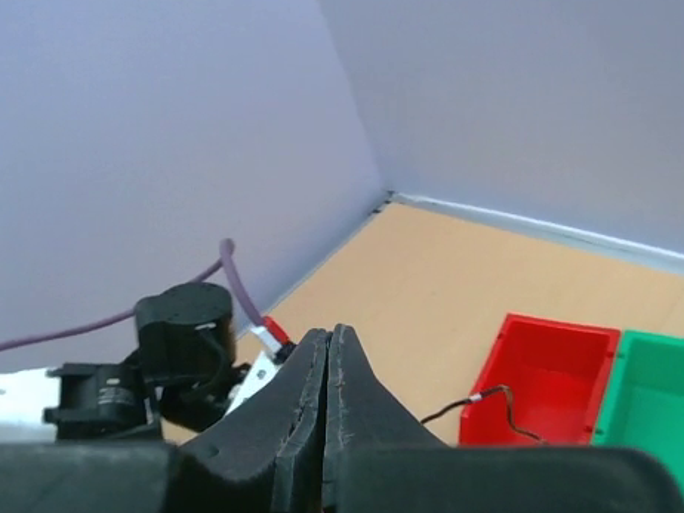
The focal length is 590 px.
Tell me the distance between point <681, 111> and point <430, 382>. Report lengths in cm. ~40.9 cm
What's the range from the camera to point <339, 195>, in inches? ~40.7 in
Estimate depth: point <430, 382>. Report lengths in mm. ~702 mm
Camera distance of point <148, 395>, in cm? ~42.7 cm
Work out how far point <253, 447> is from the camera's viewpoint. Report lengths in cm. ~7.5 cm
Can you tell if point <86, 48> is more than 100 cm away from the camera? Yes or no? no
